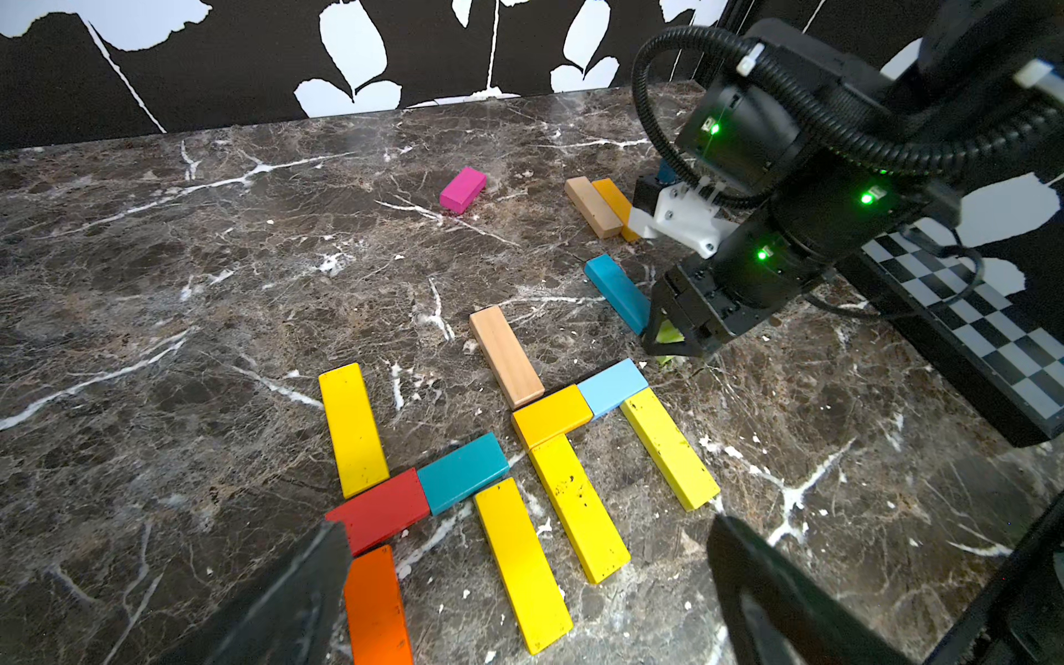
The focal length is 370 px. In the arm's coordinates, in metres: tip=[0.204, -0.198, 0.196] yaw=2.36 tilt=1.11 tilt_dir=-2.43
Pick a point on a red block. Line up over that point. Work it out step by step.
Red block: at (379, 511)
Where the gripper would land: (479, 584)
Offset right in the image ≈ -0.068 m
Offset up in the image ≈ 0.036 m
Image right, in the arm's axes = (cos(yaw), sin(yaw)) = (cos(2.36), sin(2.36)) = (-0.710, 0.704)
Image up, in the arm's axes = (-sin(yaw), cos(yaw)) = (-0.704, -0.710)
Move = offset right × image right + offset up × image up = -0.068 × (-0.710, 0.704) + 0.036 × (-0.704, -0.710) = (0.023, -0.073) m
Target = tip + move = (0.204, -0.198) + (0.023, -0.073) = (0.227, -0.271) m
Length of the move = √(0.023² + (-0.073)²) = 0.077 m
Lined up before moving (within 0.02 m)? 0.077 ≥ 0.02, so no
